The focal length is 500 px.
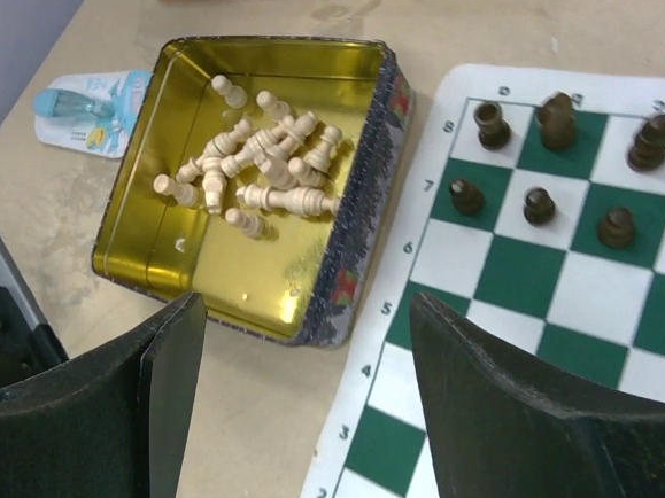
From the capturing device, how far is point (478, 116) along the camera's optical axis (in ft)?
0.835

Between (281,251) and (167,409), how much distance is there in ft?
0.696

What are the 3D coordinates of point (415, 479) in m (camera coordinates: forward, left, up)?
(0.258, -0.042, -0.119)

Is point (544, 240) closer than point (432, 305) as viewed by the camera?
No

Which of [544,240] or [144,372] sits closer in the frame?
[144,372]

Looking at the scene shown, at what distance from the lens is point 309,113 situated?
1.038ft

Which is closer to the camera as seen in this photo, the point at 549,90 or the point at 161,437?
the point at 161,437

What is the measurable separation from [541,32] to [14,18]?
0.493 metres

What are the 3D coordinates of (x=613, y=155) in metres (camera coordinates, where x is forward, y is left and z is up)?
(0.252, -0.139, 0.046)

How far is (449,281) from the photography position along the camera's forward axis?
273 millimetres

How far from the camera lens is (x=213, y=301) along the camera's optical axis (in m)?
0.333

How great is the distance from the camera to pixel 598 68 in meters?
0.265

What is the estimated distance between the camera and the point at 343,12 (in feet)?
1.127

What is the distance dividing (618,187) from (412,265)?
108 mm

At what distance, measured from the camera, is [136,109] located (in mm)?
412

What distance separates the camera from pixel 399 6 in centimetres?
32.5

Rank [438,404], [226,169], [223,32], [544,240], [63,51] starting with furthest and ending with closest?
1. [63,51]
2. [223,32]
3. [226,169]
4. [544,240]
5. [438,404]

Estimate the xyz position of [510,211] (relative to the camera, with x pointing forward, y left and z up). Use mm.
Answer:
(267, -94, 20)

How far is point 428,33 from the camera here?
31.2cm

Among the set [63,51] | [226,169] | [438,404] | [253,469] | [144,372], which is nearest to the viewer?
[144,372]

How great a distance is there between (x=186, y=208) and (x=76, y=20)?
0.278m

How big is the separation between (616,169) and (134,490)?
25.3cm

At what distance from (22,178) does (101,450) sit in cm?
48.3
